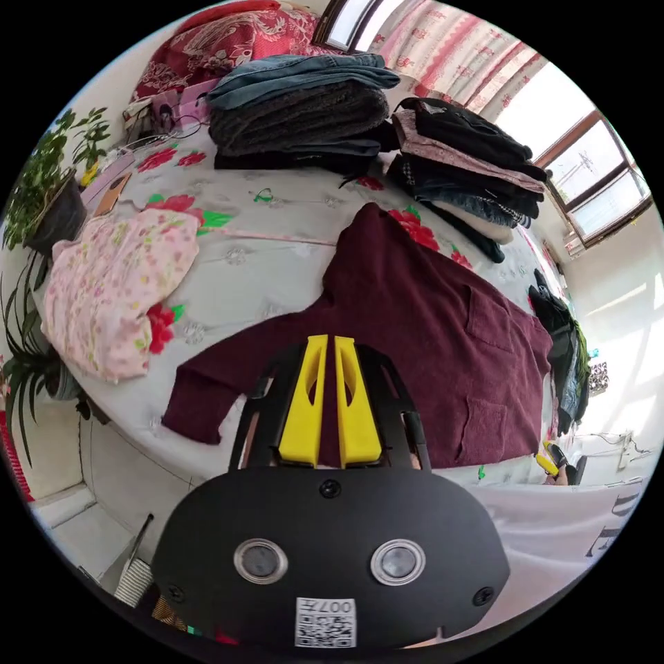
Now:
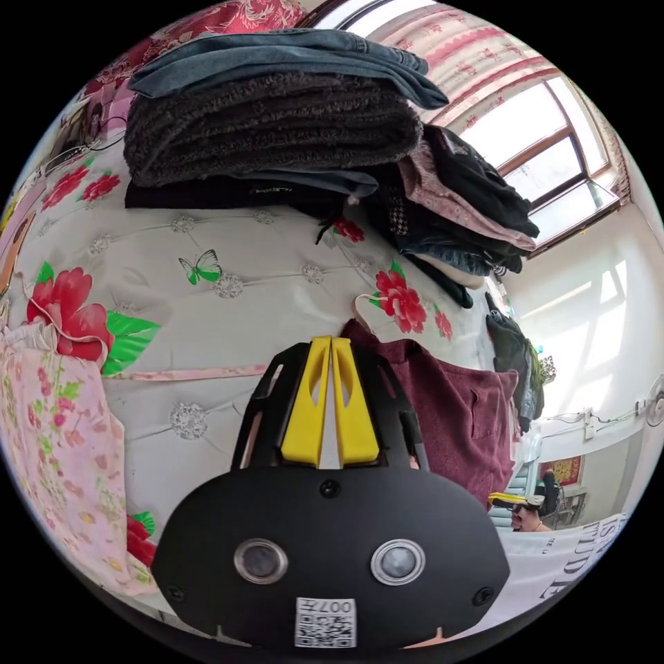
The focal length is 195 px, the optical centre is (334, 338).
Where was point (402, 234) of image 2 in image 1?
[413, 183]
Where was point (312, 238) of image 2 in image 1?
[337, 186]
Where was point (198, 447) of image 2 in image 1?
[235, 271]
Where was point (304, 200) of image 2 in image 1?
[331, 163]
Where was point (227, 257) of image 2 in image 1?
[277, 192]
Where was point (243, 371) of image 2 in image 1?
[274, 240]
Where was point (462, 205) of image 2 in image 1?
[445, 149]
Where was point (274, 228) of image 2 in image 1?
[310, 179]
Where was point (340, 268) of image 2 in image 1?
[355, 203]
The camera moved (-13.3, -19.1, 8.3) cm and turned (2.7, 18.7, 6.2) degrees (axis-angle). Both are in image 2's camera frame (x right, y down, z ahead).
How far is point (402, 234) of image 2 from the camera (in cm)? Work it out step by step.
Same point in image 1: (413, 183)
Lens distortion: too large to triangulate
Depth ≈ 40.4 cm
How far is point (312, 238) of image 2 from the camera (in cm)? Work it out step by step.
Same point in image 1: (337, 186)
Lens distortion: too large to triangulate
Depth ≈ 33.3 cm
